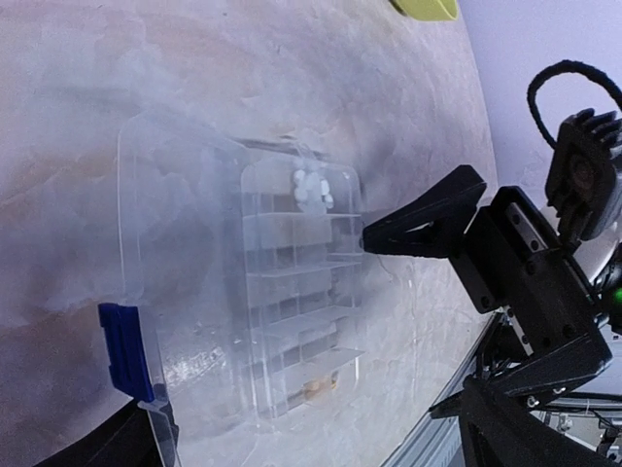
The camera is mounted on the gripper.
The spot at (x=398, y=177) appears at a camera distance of 26.1 centimetres.
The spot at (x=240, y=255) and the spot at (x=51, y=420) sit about 10.3 centimetres from each other.
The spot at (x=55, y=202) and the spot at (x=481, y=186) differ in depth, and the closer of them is the spot at (x=55, y=202).
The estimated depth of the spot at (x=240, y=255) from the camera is 14.7 centimetres.
